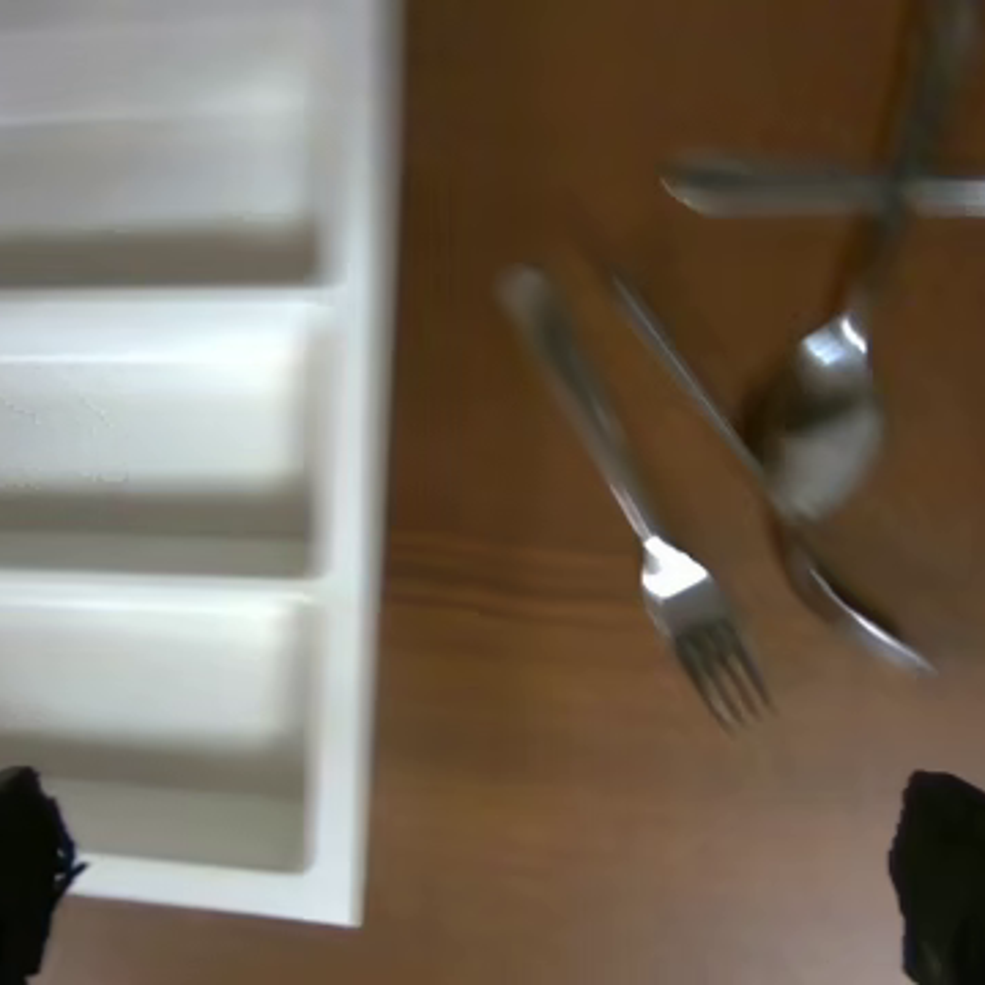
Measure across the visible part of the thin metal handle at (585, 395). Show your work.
Actual size ≈ 11.3 cm
Opposite edges: (512, 268), (661, 526)
Size in pixels = √((661 - 512)² + (526 - 268)²) = 298 px
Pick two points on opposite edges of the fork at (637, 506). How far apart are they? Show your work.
Actual size ≈ 19.0 cm
Opposite edges: (518, 268), (744, 721)
Size in pixels = √((744 - 518)² + (721 - 268)²) = 506 px
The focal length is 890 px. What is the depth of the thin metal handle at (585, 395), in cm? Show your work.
Distance = focal length · actual size / size in pixels = 890 · 11.3 / 298 = 33.7 cm
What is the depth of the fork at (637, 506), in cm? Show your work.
Distance = focal length · actual size / size in pixels = 890 · 19.0 / 506 = 33.4 cm
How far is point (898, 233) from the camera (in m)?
0.32
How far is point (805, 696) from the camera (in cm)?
32.3
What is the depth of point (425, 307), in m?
0.35
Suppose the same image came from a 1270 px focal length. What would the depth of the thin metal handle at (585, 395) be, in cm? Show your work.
Distance = focal length · actual size / size in pixels = 1270 · 11.3 / 298 = 48.2 cm
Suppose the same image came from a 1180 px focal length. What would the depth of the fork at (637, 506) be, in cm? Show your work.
Distance = focal length · actual size / size in pixels = 1180 · 19.0 / 506 = 44.3 cm
